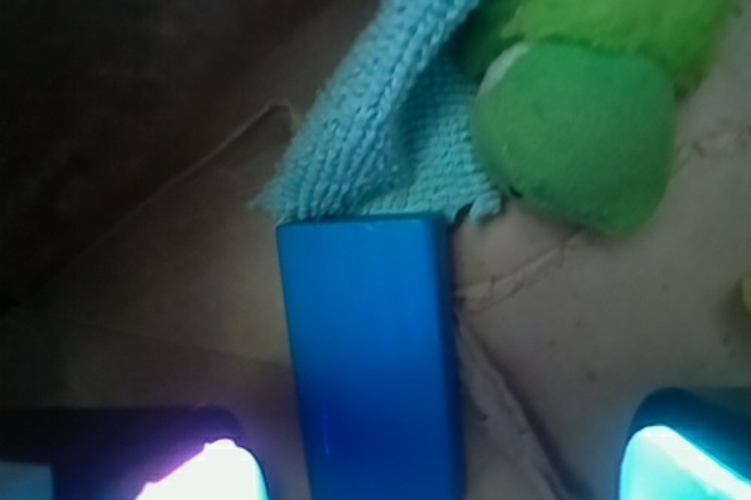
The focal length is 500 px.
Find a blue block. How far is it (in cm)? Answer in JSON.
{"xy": [366, 282], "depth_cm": 11.3}
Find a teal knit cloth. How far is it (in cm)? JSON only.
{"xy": [383, 146], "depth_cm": 10.3}
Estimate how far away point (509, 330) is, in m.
0.135
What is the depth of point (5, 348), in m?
0.164
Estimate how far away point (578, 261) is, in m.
0.133
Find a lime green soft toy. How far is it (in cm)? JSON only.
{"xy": [601, 23], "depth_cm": 8.9}
